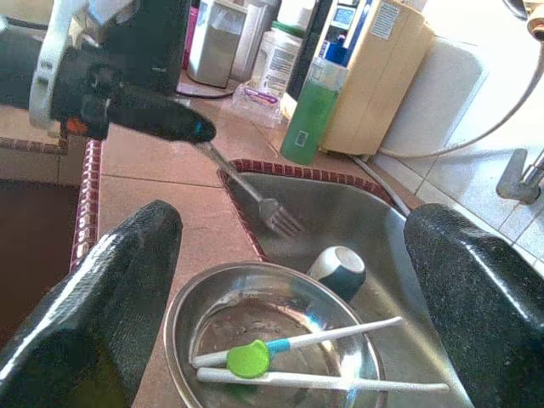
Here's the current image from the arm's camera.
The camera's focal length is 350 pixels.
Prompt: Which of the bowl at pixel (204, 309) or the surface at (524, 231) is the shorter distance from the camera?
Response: Closer: the bowl at pixel (204, 309)

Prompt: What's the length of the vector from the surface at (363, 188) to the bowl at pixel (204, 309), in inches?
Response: Around 18 in, point to point.

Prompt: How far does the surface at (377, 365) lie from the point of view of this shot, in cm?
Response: The depth is 23 cm.

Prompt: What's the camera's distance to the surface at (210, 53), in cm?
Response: Roughly 83 cm.

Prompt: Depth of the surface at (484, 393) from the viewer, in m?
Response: 0.07 m.

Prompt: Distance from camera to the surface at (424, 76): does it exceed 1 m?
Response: Nope

